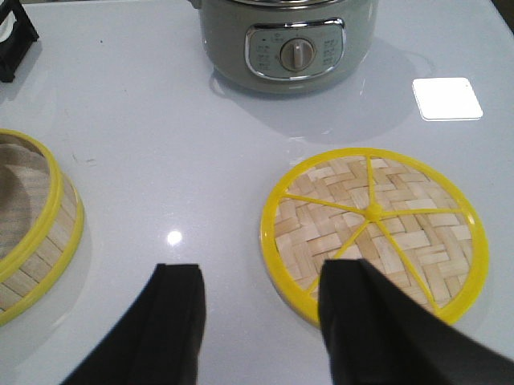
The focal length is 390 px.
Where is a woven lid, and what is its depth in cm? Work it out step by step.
Pixel: (377, 228)
Opposite edges: (260, 237), (485, 235)
Apparent size = sqrt((485 - 260)^2 + (237 - 235)^2) = 225 px
Real size ≈ 22.1 cm
Depth = focal length * real size / apparent size = 390 * 22.1 / 225 = 38.3 cm
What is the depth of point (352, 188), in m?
0.41
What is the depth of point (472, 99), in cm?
53.7
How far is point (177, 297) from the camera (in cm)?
9.2
